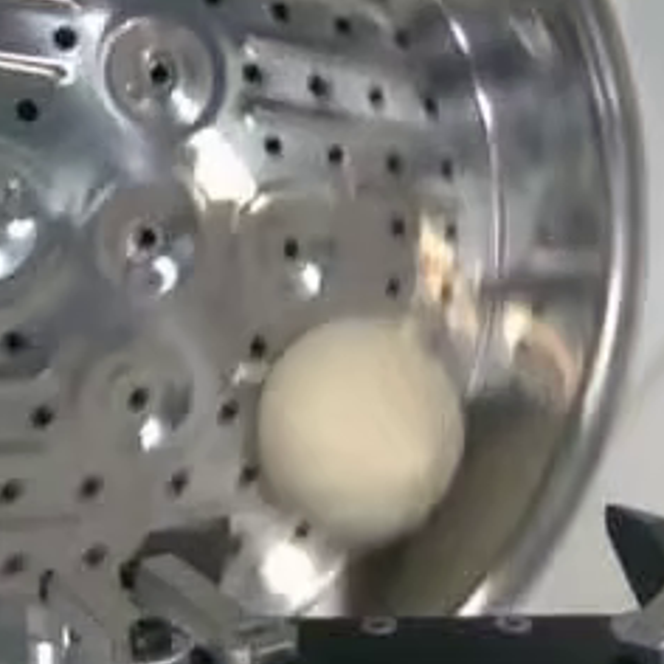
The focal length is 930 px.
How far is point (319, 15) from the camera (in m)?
0.32
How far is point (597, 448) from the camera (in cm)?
32.5
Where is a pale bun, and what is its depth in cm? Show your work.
Pixel: (361, 429)
Opposite edges: (360, 316), (360, 550)
Size in the image = 550 - 316 = 234 px
True size ≈ 7.9 cm
Depth = focal length · true size / size in the image = 930 · 7.9 / 234 = 31.4 cm
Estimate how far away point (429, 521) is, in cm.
33.3
